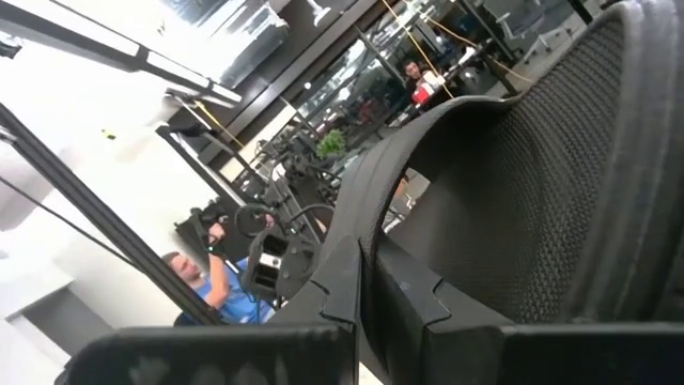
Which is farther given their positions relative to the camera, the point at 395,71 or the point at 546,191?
the point at 395,71

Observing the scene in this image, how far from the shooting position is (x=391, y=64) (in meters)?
4.601

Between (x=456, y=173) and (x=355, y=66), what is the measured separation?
482.5cm

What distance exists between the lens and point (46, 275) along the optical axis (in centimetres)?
394.7

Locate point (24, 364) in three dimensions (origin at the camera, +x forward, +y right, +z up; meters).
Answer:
(3.289, -2.992, -1.650)

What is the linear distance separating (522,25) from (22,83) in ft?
17.424

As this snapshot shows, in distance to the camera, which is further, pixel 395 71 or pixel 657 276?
pixel 395 71

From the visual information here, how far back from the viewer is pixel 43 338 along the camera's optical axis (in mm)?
3552

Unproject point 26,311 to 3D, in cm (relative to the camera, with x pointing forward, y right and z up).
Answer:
(371.8, -336.8, -130.6)

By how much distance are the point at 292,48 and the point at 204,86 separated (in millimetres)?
1915

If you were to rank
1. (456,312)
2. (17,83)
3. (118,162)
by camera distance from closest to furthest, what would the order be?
(456,312), (17,83), (118,162)

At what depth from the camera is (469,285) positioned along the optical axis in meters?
0.137

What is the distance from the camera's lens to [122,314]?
162.66 inches

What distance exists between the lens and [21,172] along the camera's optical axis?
10.089 ft

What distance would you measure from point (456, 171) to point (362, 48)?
192.21 inches

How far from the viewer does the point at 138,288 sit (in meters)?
4.106

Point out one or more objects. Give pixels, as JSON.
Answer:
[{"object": "person", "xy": [219, 283]}]

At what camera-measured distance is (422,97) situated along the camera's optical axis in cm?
437.4
